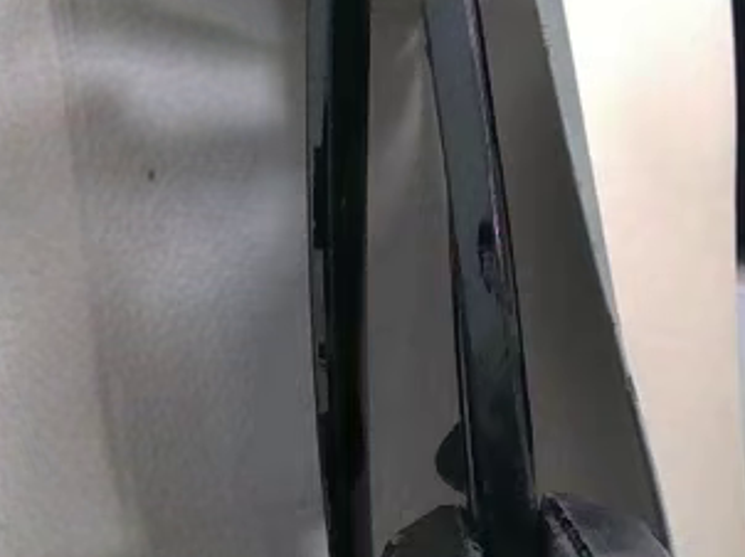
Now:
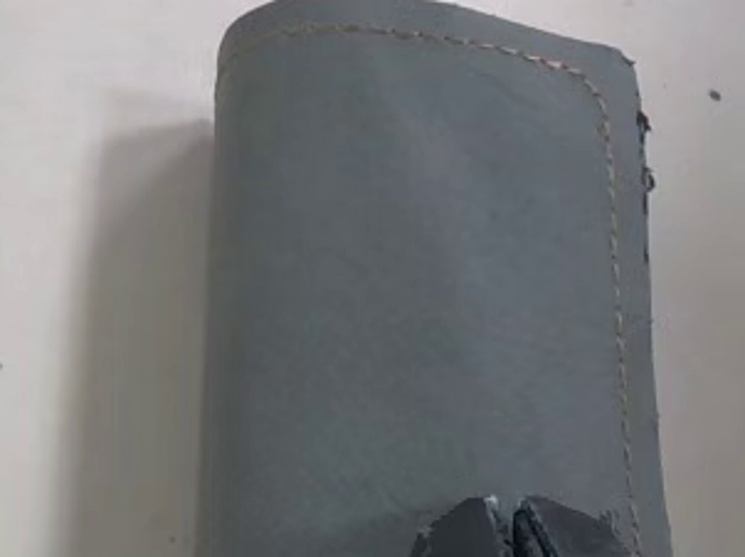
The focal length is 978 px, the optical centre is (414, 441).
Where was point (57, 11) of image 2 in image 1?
out of view
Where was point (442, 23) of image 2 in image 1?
out of view
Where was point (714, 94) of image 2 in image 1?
out of view
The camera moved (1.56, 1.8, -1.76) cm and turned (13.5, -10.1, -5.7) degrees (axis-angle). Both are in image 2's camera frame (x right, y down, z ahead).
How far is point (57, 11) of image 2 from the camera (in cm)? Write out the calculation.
Same point in image 1: out of view, so can't triangulate
Estimated depth ≈ 13.6 cm
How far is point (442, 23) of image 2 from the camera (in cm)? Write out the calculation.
Same point in image 1: out of view, so can't triangulate
Estimated depth ≈ 11.9 cm
